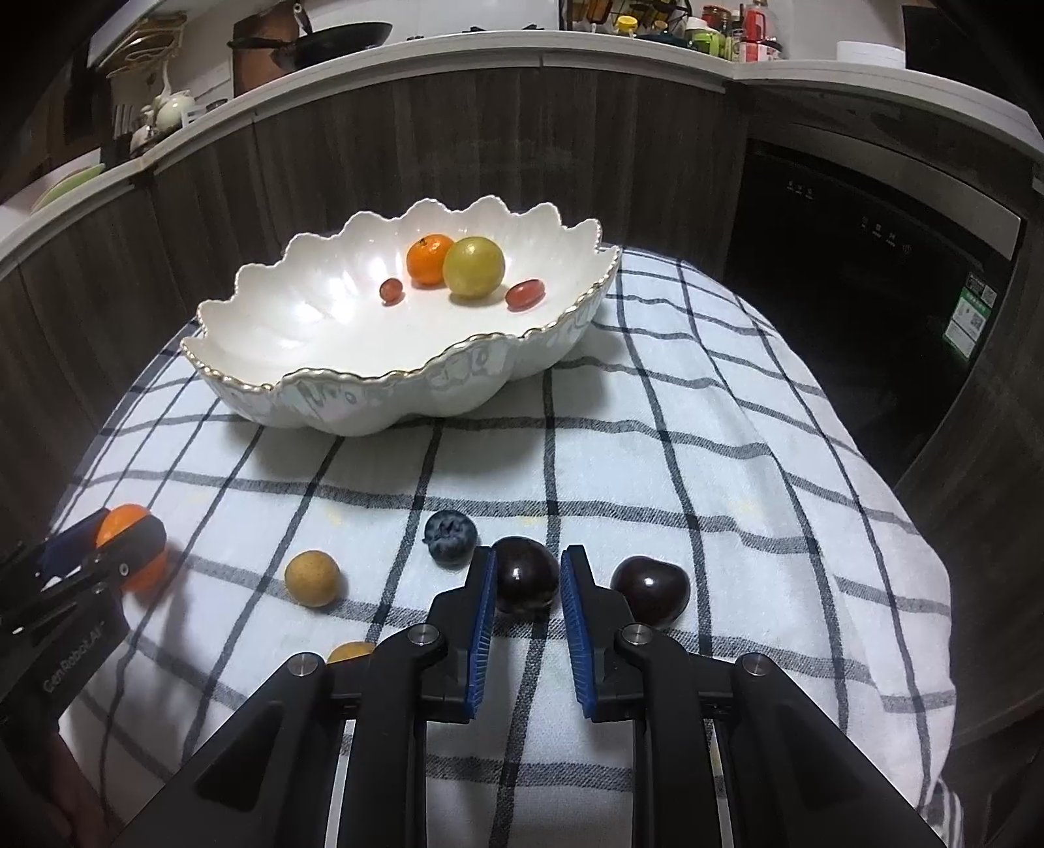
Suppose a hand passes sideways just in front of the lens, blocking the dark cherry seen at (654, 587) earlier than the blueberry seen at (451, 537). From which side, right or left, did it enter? Right.
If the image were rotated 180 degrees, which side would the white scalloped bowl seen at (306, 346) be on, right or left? Right.
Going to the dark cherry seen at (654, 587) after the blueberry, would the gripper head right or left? Right.
